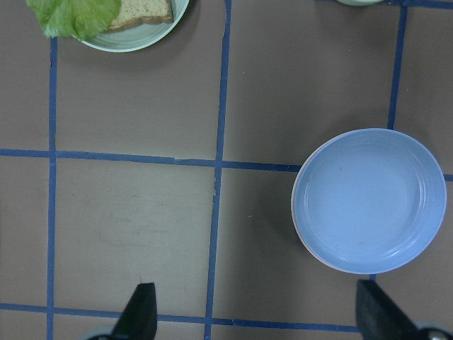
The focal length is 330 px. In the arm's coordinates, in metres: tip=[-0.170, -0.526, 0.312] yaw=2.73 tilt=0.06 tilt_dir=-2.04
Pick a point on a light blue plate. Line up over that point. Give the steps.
Light blue plate: pixel (369, 200)
Going straight down, the gripper lands at: (238, 199)
Offset right in the picture ≈ 0.191 m
Offset up in the picture ≈ -0.004 m
Picture right, in the arm's axes = (cos(yaw), sin(yaw)) = (cos(2.73), sin(2.73)) = (-0.916, 0.400)
Picture up, in the arm's axes = (-sin(yaw), cos(yaw)) = (-0.400, -0.916)
Move = offset right × picture right + offset up × picture up = 0.191 × (-0.916, 0.400) + (-0.004) × (-0.400, -0.916) = (-0.173, 0.080) m
Target = tip + move = (-0.170, -0.526) + (-0.173, 0.080) = (-0.343, -0.446) m
Distance to move = √((-0.173)² + 0.080²) = 0.191 m
Lined up to begin with (within 0.02 m)? 0.191 ≥ 0.02, so no
